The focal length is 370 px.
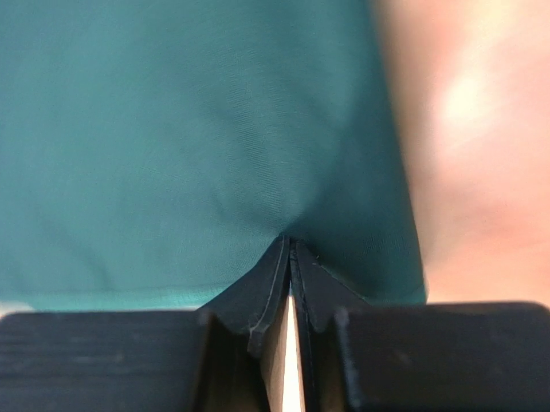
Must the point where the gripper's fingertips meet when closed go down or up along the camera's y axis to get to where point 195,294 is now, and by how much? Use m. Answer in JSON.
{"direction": "down", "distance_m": 0.026}

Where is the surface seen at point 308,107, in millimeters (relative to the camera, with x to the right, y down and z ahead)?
(12, -34, 125)

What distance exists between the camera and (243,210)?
0.152 m

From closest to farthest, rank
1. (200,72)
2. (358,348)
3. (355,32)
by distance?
1. (358,348)
2. (355,32)
3. (200,72)

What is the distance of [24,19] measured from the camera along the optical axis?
0.141m

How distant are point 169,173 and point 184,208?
0.016 metres

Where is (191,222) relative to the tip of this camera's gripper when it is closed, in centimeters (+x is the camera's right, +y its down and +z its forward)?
(-4.3, -0.9, 1.3)

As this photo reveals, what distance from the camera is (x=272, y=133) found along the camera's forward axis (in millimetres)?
134

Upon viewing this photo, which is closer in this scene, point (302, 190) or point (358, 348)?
point (358, 348)

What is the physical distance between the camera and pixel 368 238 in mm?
140

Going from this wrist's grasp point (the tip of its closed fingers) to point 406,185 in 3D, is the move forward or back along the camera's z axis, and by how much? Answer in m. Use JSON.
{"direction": "back", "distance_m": 0.021}

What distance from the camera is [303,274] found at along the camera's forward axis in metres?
0.104

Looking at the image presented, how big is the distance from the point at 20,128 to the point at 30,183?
2.7 centimetres

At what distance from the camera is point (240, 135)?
0.453ft

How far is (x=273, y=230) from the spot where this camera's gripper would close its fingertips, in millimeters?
10

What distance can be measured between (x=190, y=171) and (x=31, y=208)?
9.2cm

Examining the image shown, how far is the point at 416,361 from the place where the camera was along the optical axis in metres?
0.030

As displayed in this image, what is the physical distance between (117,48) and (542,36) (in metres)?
0.138

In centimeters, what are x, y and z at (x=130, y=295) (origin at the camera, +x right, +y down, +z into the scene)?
(-7.4, 4.6, 19.4)

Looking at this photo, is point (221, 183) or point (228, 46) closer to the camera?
point (228, 46)

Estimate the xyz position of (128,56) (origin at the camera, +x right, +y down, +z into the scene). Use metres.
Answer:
(-0.053, -0.054, 0.136)

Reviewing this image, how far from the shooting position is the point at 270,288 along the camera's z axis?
0.093m

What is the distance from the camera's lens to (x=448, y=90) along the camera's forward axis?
4.41 inches

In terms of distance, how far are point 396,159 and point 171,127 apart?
0.085 metres

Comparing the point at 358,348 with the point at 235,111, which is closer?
the point at 358,348

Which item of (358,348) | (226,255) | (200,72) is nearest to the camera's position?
(358,348)

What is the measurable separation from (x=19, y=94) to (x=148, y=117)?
5.9 cm
